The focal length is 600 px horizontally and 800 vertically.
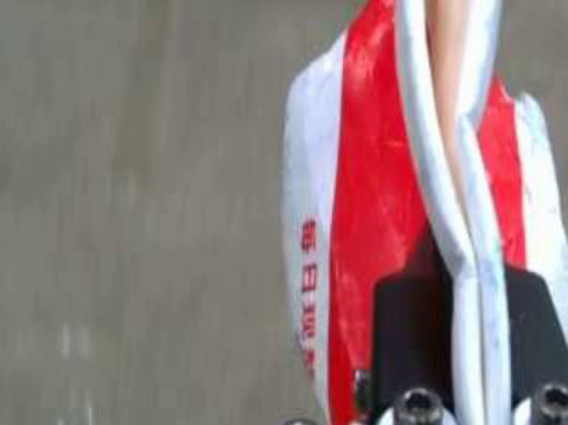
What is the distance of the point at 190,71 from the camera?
95.3 centimetres

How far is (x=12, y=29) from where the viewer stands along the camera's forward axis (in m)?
1.019

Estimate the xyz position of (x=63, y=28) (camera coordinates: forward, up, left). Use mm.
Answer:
(1025, 214, 334)

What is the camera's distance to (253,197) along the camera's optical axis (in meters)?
0.760

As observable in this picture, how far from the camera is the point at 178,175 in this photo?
0.788 m

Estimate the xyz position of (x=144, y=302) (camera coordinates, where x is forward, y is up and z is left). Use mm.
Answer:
(650, -72, 140)

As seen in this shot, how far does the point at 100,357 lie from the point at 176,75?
42.4 centimetres

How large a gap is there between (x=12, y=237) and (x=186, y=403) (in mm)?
276

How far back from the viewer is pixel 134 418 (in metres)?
0.561

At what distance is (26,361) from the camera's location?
0.606m

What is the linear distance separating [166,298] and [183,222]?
96 millimetres

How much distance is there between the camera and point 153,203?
29.64 inches

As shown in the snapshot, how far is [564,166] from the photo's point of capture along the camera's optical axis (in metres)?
0.805

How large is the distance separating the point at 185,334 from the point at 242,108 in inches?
13.29
